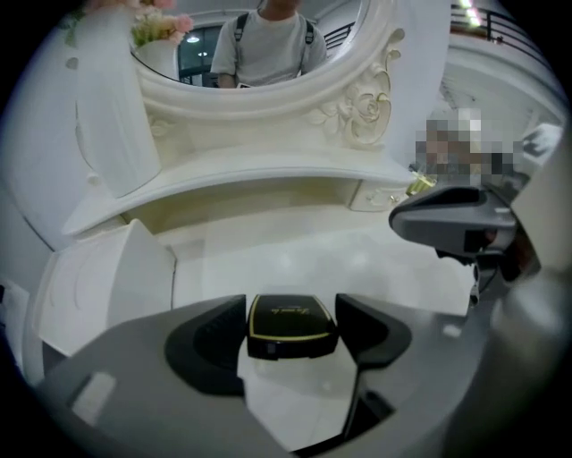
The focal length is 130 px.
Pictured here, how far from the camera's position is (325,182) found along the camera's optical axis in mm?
309

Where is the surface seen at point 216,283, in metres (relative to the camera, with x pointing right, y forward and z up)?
(-0.089, 0.148, -0.068)

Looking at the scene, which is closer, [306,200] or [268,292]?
[268,292]

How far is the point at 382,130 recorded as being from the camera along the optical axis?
0.822ft

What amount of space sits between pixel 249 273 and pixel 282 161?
0.154m

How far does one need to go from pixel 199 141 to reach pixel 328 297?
12.31 inches

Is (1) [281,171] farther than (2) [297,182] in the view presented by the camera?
No

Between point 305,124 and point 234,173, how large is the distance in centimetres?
17.8

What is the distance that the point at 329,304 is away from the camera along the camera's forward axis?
0.473 ft

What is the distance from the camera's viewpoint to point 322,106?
198 mm

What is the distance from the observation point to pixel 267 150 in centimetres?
20.5

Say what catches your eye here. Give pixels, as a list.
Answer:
- black compact [288, 330]

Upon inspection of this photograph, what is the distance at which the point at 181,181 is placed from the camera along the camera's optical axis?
13.0 cm

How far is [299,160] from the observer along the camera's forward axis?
0.181 metres

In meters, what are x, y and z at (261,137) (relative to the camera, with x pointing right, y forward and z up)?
(-0.051, 0.216, 0.166)

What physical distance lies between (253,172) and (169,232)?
0.182 meters

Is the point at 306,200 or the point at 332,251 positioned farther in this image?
the point at 306,200

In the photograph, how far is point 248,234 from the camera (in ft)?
0.663
